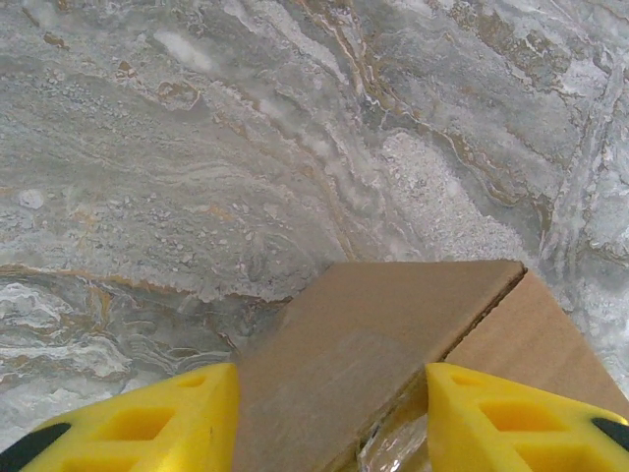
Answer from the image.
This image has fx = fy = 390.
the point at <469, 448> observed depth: 6.1 cm
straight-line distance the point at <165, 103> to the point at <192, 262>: 9.1 cm
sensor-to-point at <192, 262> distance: 22.6 cm
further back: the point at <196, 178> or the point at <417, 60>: the point at <417, 60>
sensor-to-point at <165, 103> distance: 21.7 cm
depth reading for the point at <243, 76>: 23.1 cm
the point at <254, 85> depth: 23.3 cm
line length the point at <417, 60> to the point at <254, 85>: 11.9 cm
